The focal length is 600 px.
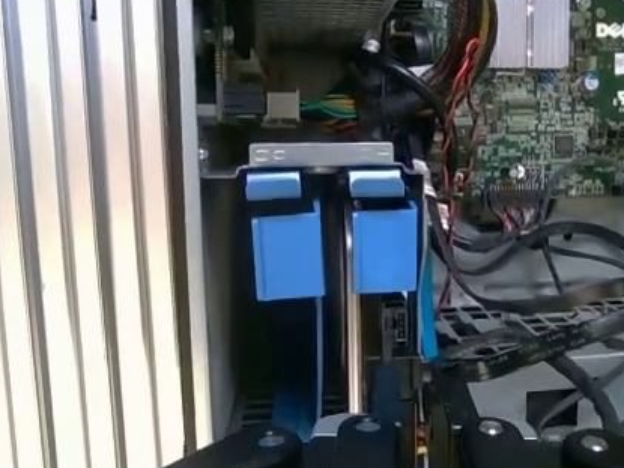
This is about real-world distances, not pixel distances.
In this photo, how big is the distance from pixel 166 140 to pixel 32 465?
19.3 cm

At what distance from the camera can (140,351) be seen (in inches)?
13.37

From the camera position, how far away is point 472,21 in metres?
0.243

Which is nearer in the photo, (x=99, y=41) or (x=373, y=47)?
(x=373, y=47)

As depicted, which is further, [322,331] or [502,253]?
[502,253]

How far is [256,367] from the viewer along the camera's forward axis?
30.8cm

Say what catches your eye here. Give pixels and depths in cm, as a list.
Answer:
- disk (384,334): 19.7 cm

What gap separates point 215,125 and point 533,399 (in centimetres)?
17.9

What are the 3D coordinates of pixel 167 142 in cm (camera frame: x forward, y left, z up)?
(32.7, 7.7, 5.0)

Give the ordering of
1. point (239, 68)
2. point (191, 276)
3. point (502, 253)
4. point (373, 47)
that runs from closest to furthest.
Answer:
point (191, 276) < point (239, 68) < point (373, 47) < point (502, 253)

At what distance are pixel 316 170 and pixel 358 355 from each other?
0.208 feet

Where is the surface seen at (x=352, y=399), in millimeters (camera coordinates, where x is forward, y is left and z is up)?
(202, -14, -55)

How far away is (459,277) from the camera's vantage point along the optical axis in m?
0.326

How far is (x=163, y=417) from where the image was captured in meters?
0.346

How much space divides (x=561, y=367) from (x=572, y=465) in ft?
0.572

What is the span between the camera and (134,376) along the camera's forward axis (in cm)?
34.1

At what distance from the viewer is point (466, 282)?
1.097 feet

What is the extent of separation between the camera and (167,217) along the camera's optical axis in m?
0.331
